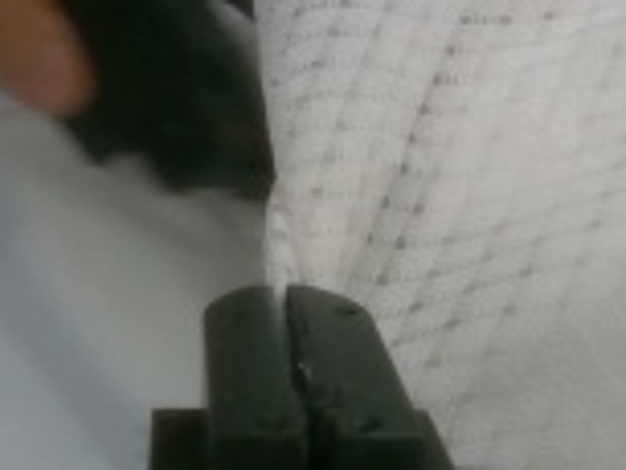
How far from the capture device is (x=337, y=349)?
9.3 centimetres

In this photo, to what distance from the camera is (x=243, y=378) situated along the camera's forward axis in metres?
0.088

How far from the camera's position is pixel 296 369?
3.60 inches

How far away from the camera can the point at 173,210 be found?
0.856 ft

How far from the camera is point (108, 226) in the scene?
0.828ft

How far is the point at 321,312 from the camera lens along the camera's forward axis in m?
0.106

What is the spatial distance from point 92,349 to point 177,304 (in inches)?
1.08

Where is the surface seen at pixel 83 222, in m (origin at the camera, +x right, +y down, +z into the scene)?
(-0.066, -0.004, 0.251)

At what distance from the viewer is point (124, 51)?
17.9 cm

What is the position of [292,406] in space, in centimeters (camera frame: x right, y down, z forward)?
(-0.2, 1.6, 8.3)

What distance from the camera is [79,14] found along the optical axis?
17.5 centimetres

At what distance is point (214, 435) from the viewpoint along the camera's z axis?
0.078 m

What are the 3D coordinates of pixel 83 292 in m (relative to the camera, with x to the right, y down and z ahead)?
(-0.063, 0.016, 0.239)
